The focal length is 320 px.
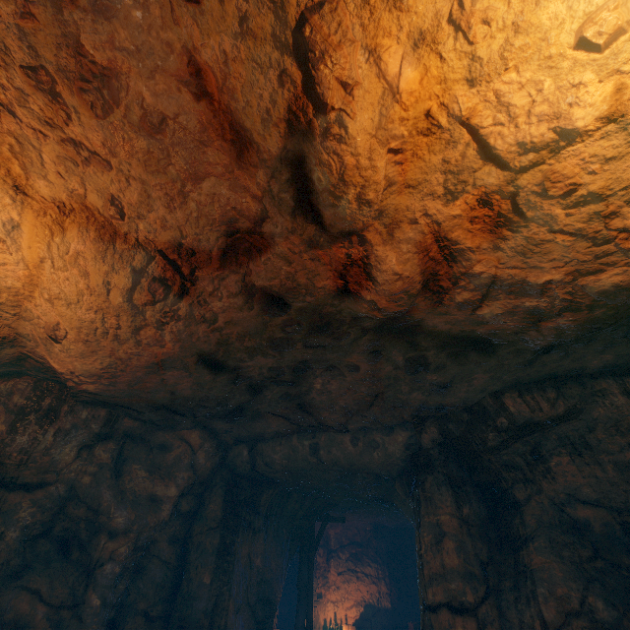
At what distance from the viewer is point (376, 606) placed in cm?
1358

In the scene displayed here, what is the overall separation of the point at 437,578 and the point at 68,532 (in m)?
8.10

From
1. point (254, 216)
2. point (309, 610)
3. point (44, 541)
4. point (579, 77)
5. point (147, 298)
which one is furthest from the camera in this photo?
point (309, 610)

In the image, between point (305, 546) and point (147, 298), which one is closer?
point (147, 298)

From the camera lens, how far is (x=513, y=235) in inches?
144

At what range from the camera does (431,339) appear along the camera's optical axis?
18.4ft

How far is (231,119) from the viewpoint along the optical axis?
3244 millimetres

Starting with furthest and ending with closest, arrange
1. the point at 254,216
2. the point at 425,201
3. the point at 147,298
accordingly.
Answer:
the point at 147,298, the point at 254,216, the point at 425,201

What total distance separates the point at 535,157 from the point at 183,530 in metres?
11.2

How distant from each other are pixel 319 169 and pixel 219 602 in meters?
10.1

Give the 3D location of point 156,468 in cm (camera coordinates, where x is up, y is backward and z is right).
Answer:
(-404, -831, -420)

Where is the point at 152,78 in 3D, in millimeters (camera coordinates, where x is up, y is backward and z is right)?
(2293, -3051, -1578)

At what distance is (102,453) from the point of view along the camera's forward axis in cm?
753

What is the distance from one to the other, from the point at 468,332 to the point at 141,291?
17.0 feet

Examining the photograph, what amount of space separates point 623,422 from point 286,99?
26.2ft

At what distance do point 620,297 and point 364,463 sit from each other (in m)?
6.84

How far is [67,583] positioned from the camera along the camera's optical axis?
6664 mm

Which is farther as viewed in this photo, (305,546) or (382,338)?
(305,546)

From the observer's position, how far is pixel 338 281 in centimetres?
425

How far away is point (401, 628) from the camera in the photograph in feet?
42.1

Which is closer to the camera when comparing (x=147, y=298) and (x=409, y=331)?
(x=147, y=298)

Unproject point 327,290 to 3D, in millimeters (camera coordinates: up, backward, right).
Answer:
(332, -4332, 169)

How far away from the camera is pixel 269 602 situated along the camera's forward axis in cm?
974
